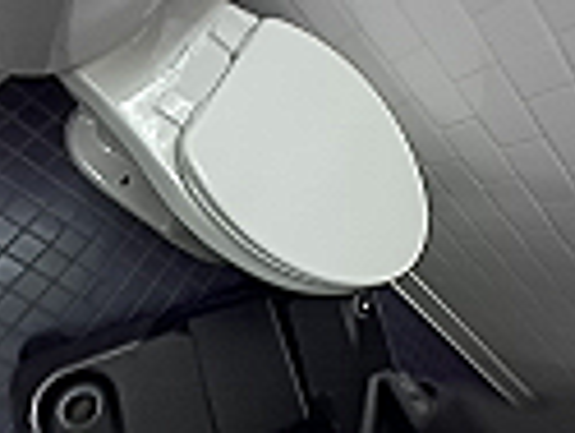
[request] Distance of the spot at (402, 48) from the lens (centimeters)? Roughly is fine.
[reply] 65 centimeters
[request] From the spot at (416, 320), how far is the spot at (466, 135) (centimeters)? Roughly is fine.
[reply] 83 centimeters
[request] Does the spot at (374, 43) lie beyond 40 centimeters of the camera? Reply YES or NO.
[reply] YES
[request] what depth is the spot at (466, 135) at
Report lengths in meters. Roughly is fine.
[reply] 0.72 meters
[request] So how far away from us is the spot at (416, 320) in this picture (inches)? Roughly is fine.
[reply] 54 inches
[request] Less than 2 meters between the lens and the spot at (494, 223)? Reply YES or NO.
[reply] YES
